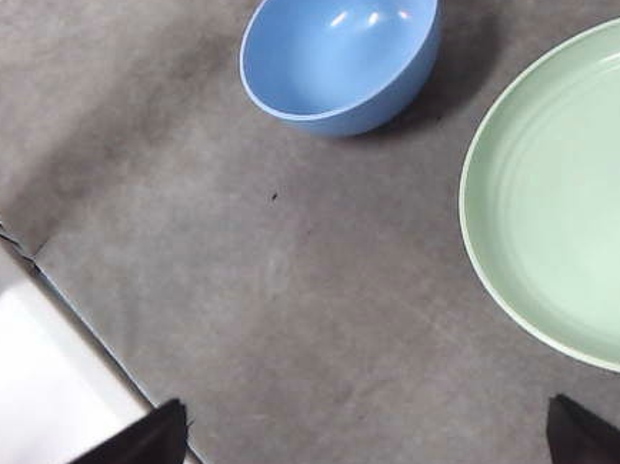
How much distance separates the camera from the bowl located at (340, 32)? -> roughly 46.5 centimeters
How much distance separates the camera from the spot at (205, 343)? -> roughly 41.5 centimeters
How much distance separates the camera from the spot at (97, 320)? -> roughly 46.5 centimeters
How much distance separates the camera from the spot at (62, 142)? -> roughly 57.6 centimeters
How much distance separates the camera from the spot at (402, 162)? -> roughly 40.5 centimeters
